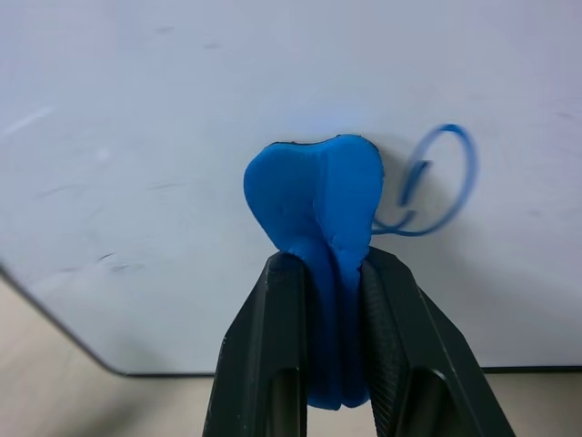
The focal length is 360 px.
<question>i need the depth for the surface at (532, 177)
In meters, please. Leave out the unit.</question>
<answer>0.093</answer>
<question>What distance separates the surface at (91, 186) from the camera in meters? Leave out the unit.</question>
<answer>0.111</answer>
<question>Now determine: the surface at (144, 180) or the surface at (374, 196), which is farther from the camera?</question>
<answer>surface at (144, 180)</answer>
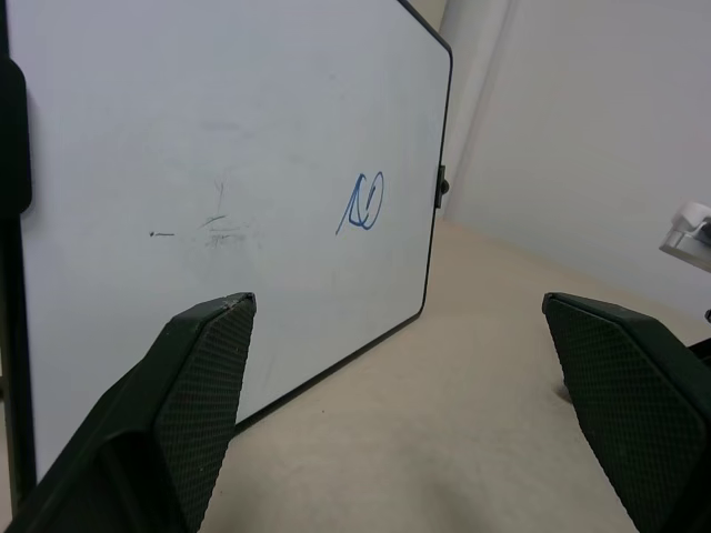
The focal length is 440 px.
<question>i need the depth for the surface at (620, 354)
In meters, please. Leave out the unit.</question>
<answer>0.073</answer>
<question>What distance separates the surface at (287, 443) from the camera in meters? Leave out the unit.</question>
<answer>0.185</answer>
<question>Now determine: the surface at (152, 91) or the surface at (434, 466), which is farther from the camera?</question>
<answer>surface at (434, 466)</answer>
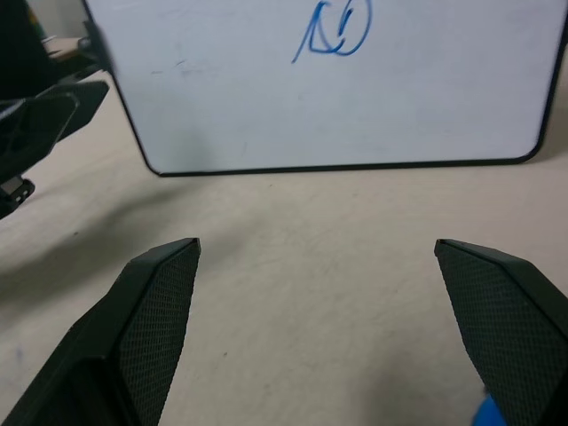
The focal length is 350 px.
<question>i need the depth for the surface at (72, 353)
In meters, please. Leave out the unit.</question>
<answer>0.057</answer>
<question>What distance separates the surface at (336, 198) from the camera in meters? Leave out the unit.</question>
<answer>0.245</answer>
